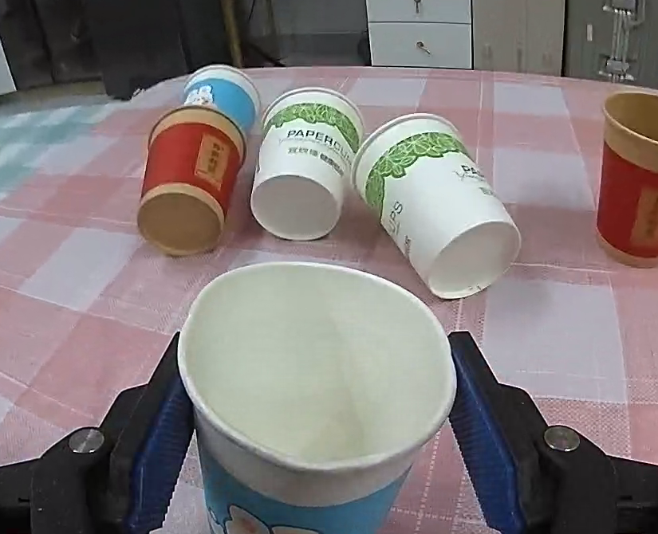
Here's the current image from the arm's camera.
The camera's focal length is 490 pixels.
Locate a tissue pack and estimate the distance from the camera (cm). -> This photo doesn't show any tissue pack.
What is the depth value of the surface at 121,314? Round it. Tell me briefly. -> Maybe 28 centimetres.
